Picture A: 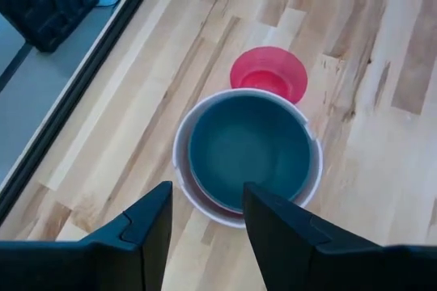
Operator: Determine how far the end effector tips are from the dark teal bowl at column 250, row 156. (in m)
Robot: 0.272 m from the fingertips.
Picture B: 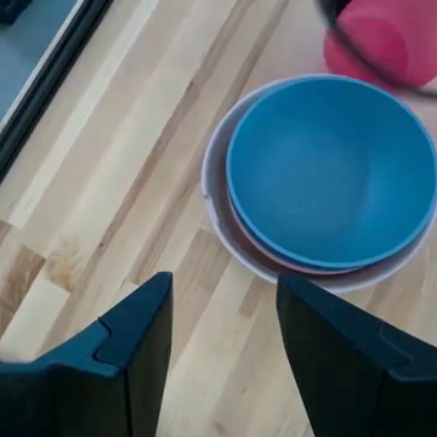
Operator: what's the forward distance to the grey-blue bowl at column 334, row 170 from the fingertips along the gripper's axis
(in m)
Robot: The grey-blue bowl at column 334, row 170: 0.247 m.
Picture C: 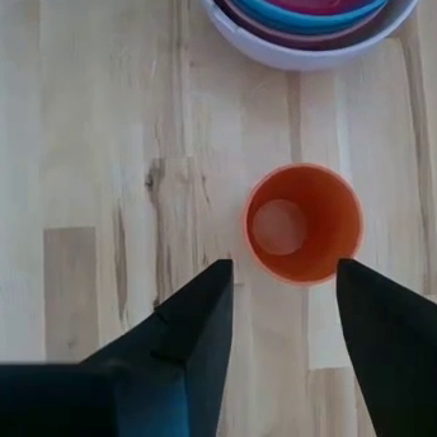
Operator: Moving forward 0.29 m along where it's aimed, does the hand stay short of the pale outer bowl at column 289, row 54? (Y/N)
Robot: N
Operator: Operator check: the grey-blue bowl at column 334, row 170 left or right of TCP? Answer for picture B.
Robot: Should be right.
